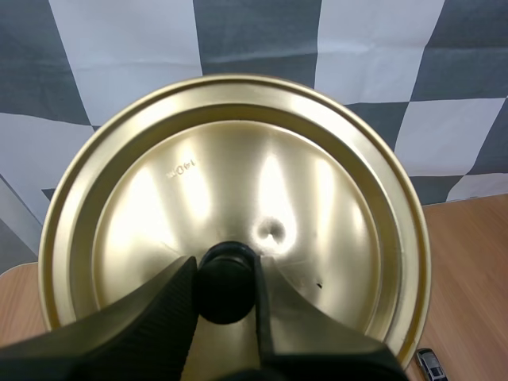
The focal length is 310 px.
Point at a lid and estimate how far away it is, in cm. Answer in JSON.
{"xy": [252, 160], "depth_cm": 15.4}
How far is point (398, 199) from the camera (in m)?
0.146
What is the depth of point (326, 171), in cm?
15.4
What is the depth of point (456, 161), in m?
0.559
